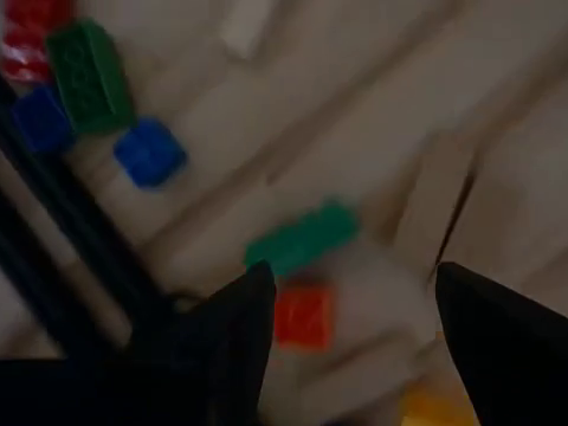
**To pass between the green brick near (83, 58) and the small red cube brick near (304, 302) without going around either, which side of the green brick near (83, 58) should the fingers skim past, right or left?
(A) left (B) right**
B

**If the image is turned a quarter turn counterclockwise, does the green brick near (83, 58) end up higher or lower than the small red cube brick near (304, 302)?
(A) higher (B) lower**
B

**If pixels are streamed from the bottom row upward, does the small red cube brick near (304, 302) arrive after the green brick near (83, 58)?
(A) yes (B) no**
B

